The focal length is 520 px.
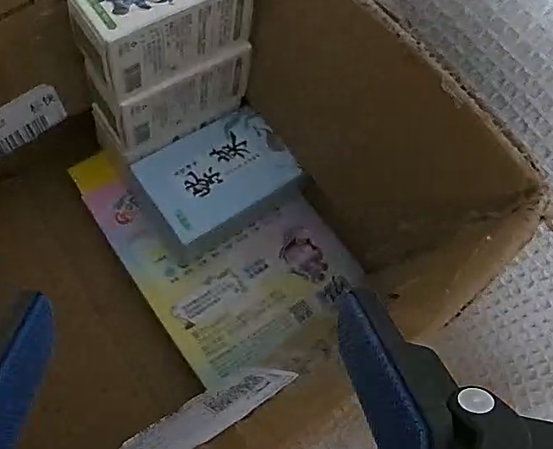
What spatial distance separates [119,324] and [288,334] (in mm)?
101

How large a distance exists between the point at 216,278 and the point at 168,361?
0.058 metres

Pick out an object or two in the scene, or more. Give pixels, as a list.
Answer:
- cardboard box (443, 93)

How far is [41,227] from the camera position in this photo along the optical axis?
0.307 meters

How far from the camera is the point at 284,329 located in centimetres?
30.7

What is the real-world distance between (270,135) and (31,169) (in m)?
0.157

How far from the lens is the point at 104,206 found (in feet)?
1.020

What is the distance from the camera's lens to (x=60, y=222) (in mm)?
310

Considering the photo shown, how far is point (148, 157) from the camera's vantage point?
0.961 ft

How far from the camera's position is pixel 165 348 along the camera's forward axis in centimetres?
30.3

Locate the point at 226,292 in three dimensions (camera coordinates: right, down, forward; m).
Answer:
(-0.029, 0.041, 0.307)

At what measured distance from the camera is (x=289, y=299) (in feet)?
1.020

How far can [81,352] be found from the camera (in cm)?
29.5

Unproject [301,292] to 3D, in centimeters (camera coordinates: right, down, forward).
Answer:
(1.6, 4.1, 31.2)
